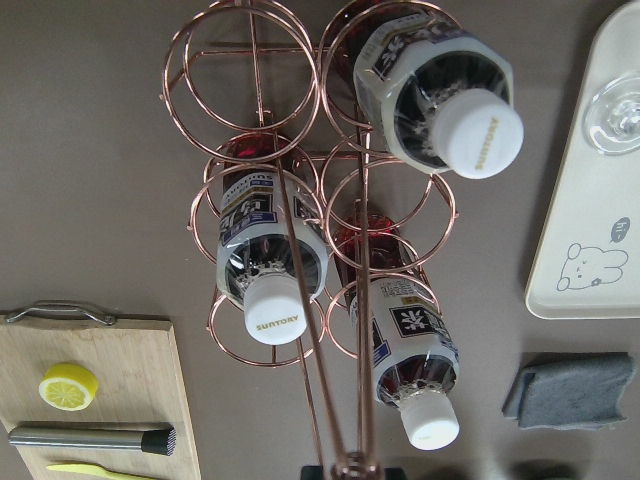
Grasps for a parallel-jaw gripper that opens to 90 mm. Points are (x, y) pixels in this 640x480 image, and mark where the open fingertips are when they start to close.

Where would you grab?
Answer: [[37, 369], [106, 394]]

